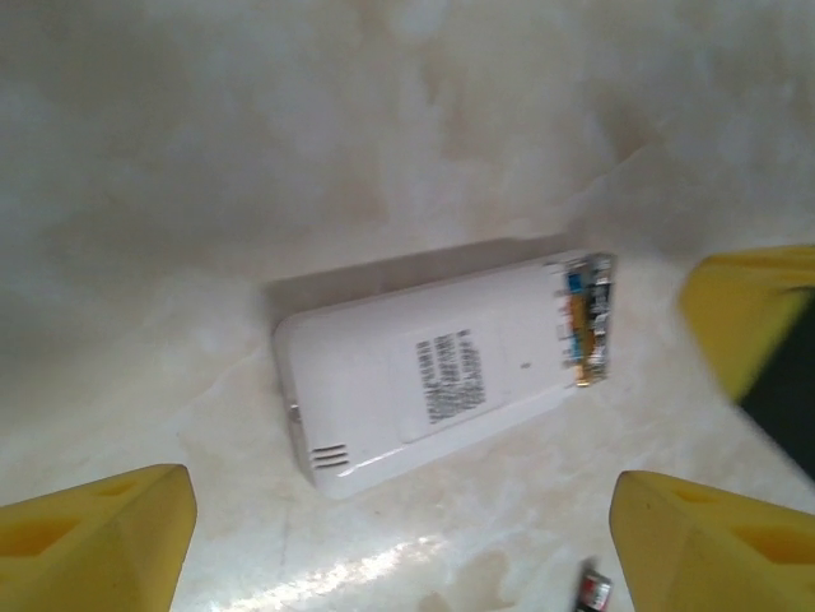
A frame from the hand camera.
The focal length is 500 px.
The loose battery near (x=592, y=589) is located 16.2 centimeters from the end effector's fingertips.
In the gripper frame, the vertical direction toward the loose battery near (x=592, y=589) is down.
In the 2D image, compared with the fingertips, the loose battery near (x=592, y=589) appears lower.
